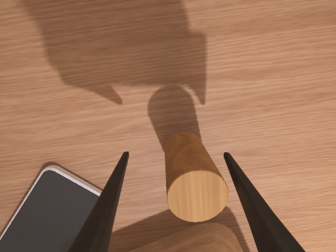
**Question:** What's the 3D distance the phone seen at (x=50, y=213) to the surface at (x=129, y=104)?
**Answer:** roughly 5.8 inches

**Question:** Please compute the straight-line distance between the surface at (x=322, y=54) and the surface at (x=33, y=172).
**Answer:** roughly 12.0 inches

**Question:** In three-dimensional space, how far apart are the surface at (x=158, y=114) and the cylinder seen at (x=193, y=180)?
**Answer:** roughly 3.2 inches

**Question:** Quick one: depth of the cylinder seen at (x=193, y=180)?
**Answer:** roughly 4.3 inches

**Question:** what is distance of the surface at (x=145, y=220) to the camera
**Answer:** roughly 8.2 inches

**Question:** How far apart are the surface at (x=145, y=220) and the surface at (x=1, y=186) in real space, point to point?
**Answer:** roughly 6.3 inches

**Question:** What distance separates the surface at (x=249, y=132) from the camera?
**Answer:** roughly 7.2 inches

**Question:** Is it more than 20 inches from the camera to the phone seen at (x=50, y=213)? Answer yes or no.
**Answer:** no

